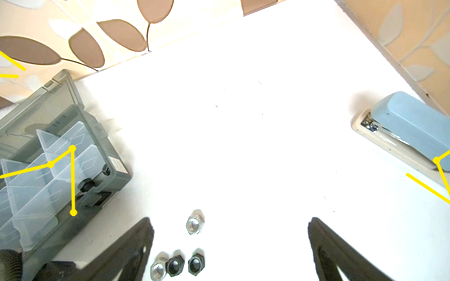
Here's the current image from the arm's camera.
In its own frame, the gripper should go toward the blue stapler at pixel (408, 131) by 0.217 meters to the right and 0.009 meters up.
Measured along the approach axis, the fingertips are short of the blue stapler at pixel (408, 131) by 0.113 meters.
